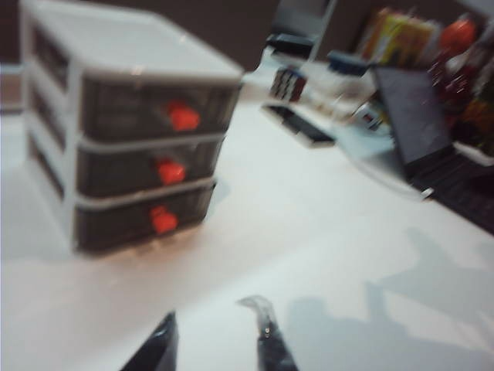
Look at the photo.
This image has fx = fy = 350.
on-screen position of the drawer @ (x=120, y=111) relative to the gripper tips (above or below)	above
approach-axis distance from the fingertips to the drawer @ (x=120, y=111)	177 mm
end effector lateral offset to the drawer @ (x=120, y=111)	86 mm to the left
